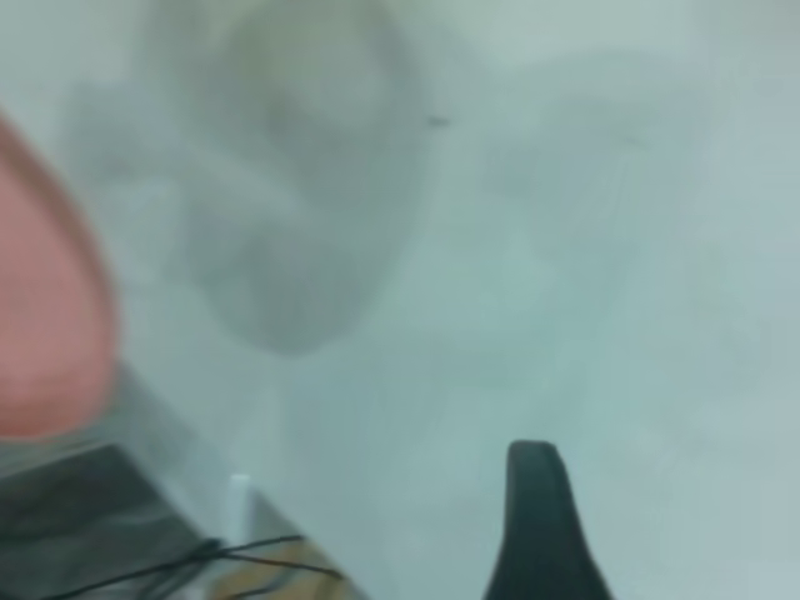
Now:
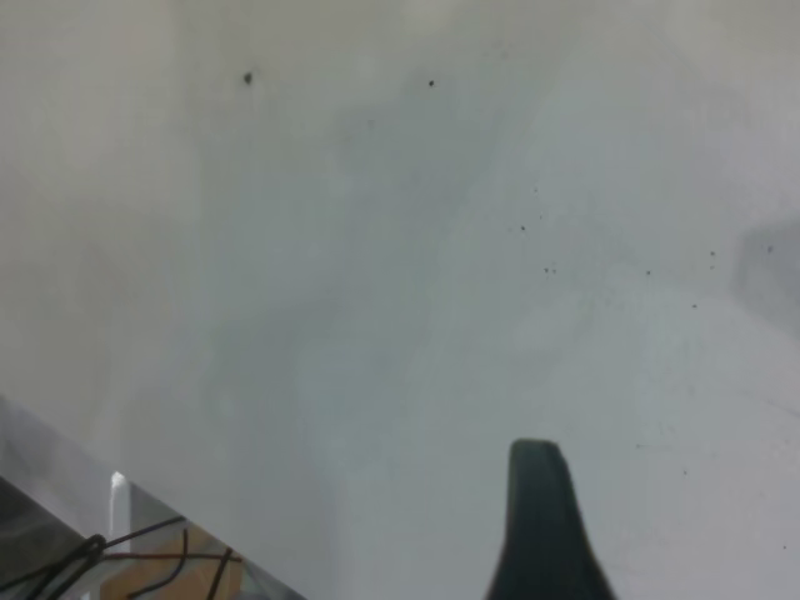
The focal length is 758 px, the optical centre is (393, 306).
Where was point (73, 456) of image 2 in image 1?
[207, 455]
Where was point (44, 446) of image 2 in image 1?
[182, 441]
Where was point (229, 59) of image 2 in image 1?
[421, 100]
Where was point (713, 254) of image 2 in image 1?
out of view
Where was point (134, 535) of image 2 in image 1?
[251, 544]
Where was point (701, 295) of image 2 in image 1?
out of view
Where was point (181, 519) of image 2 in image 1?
[299, 537]
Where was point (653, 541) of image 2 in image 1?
out of view
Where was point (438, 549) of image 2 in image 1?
out of view
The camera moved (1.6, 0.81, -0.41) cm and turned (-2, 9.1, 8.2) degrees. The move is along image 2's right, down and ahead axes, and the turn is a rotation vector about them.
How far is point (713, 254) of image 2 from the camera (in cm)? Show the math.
In image 1: out of view, so can't triangulate
Estimated depth ≈ 22.7 cm
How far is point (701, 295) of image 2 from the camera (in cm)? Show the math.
In image 1: out of view, so can't triangulate
Estimated depth ≈ 23.2 cm
